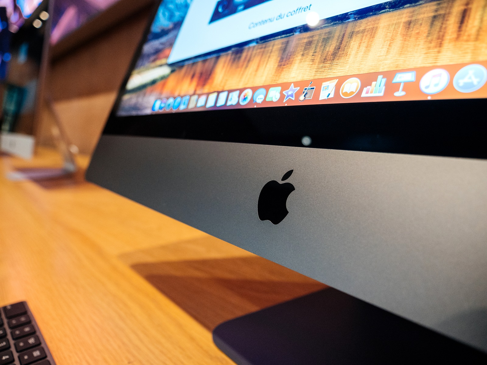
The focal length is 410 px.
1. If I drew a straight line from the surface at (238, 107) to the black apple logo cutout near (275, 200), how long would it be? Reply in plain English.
The direct distance between the surface at (238, 107) and the black apple logo cutout near (275, 200) works out to 3.4 inches.
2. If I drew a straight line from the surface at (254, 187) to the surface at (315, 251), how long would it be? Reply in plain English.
The direct distance between the surface at (254, 187) and the surface at (315, 251) works out to 2.3 inches.
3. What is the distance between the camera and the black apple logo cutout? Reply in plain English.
The depth of the black apple logo cutout is 9.3 inches.
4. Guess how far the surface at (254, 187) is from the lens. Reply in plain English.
The estimated depth of the surface at (254, 187) from the camera is 9.8 inches.
